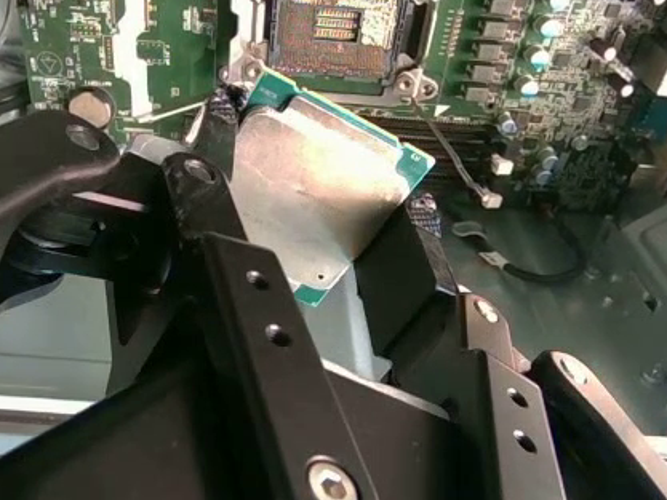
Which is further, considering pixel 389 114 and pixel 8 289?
pixel 389 114

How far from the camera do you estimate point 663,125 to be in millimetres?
310

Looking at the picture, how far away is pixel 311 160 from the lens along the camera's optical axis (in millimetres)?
140

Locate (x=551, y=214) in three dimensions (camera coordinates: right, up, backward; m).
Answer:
(0.114, 0.019, -0.347)

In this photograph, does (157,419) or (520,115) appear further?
(520,115)

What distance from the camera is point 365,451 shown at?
82mm

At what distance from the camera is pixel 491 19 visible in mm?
280

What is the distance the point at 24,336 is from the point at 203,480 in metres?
0.190

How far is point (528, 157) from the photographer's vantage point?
330 millimetres

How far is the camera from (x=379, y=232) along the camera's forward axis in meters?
0.152

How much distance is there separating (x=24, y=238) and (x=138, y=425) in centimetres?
4.8

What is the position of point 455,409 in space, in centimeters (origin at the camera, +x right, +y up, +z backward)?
(1.8, -2.4, -10.0)

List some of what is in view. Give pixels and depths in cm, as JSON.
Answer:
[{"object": "thin locking lever", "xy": [466, 173], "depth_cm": 32.7}, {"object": "cpu cover", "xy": [165, 35], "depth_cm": 27.7}]

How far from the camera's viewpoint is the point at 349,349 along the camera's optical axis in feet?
0.827

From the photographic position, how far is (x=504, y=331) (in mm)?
123

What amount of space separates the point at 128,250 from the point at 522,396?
0.069m

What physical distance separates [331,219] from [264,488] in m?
0.090

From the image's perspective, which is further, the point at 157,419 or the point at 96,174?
the point at 96,174
